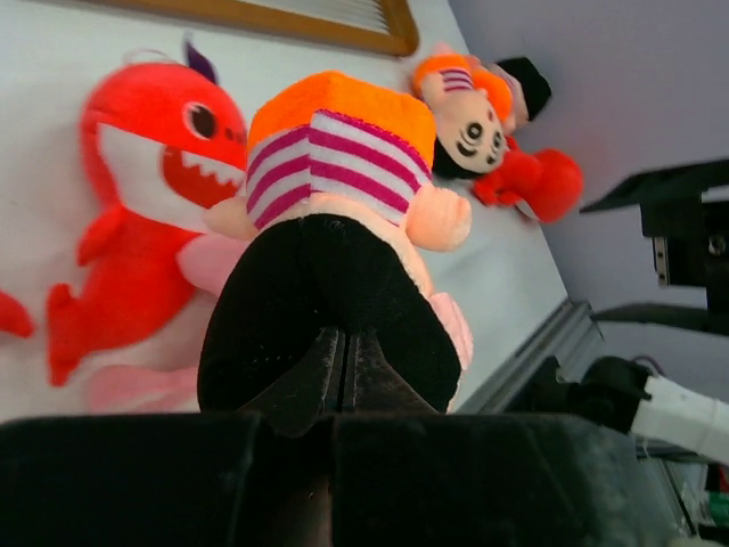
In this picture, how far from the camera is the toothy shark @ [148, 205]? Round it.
28 centimeters.
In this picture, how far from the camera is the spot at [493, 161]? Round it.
59 centimeters.
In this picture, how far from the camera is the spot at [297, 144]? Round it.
18 centimeters.
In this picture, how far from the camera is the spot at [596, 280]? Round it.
82 centimeters.
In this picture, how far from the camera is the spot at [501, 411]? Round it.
58 centimeters.
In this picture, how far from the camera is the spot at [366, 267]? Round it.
15 centimeters.
